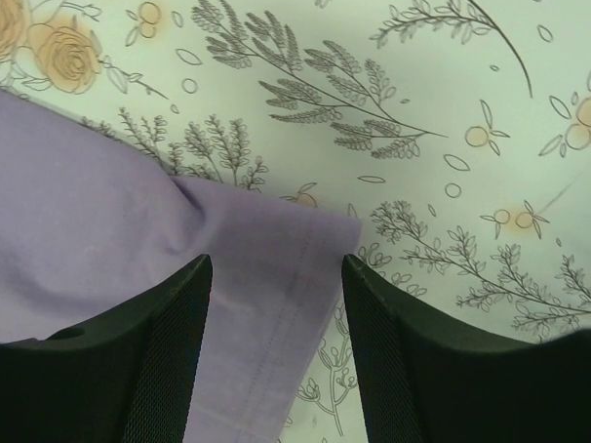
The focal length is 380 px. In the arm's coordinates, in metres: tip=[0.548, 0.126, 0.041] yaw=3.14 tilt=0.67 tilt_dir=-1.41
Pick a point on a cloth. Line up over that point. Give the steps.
Cloth: pixel (80, 223)
Spot straight below the gripper: (281, 247)
Gap right in the image ≈ -0.094 m
Gap up in the image ≈ 0.007 m
Image right, in the arm's axes = (cos(yaw), sin(yaw)) = (cos(3.14), sin(3.14)) = (-1.000, 0.002)
Image up, in the arm's axes = (-sin(yaw), cos(yaw)) = (-0.002, -1.000)
Move = gap right × image right + gap up × image up = -0.094 × (-1.000, 0.002) + 0.007 × (-0.002, -1.000) = (0.094, -0.007) m
Target = tip + move = (0.548, 0.126) + (0.094, -0.007) = (0.642, 0.119) m
Distance to move = √(0.094² + (-0.007)²) = 0.094 m
Already lined up (within 0.02 m)? 0.094 ≥ 0.02, so no
